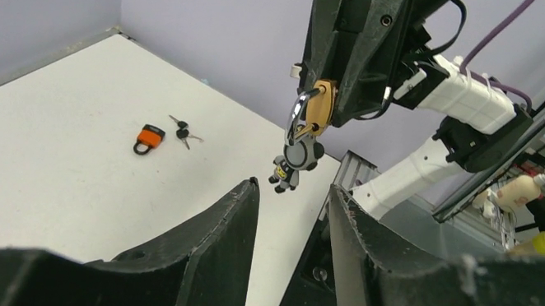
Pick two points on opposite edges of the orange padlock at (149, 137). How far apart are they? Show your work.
True size ~ 6.6 cm
Endpoints: (141, 154), (155, 126)
Size in pixels = sqrt((155 - 141)**2 + (154 - 126)**2) = 31 px
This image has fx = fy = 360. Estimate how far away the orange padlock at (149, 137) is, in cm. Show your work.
Distance from the camera = focal length * true size / size in pixels = 360 * 6.6 / 31 = 76.6 cm
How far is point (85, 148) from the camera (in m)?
0.695
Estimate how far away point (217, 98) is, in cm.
94.1
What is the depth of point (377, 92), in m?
0.256
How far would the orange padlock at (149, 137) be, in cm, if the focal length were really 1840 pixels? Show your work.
Distance from the camera = focal length * true size / size in pixels = 1840 * 6.6 / 31 = 391.7 cm
